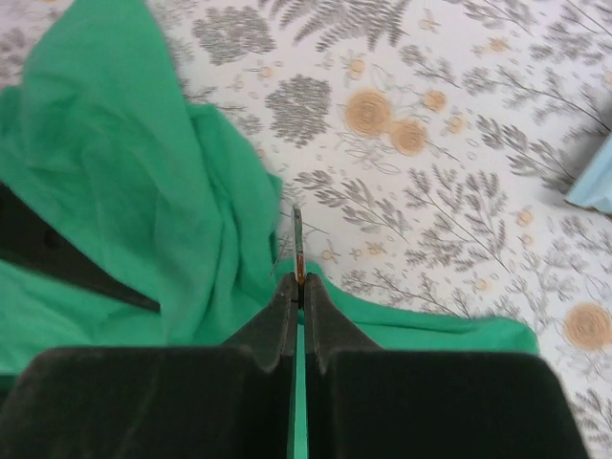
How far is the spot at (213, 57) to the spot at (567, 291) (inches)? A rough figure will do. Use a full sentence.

A straight line from the spot at (213, 57) to the spot at (567, 291) would be 15 inches long.

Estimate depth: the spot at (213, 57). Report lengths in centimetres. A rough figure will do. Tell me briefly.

The spot at (213, 57) is at a depth of 33 centimetres.

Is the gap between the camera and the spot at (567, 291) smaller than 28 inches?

yes

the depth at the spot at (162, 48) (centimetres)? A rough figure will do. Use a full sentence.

Looking through the camera, the spot at (162, 48) is about 32 centimetres away.

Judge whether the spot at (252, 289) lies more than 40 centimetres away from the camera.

no

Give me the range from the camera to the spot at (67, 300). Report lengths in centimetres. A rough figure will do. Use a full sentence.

The distance between the lens and the spot at (67, 300) is 34 centimetres.

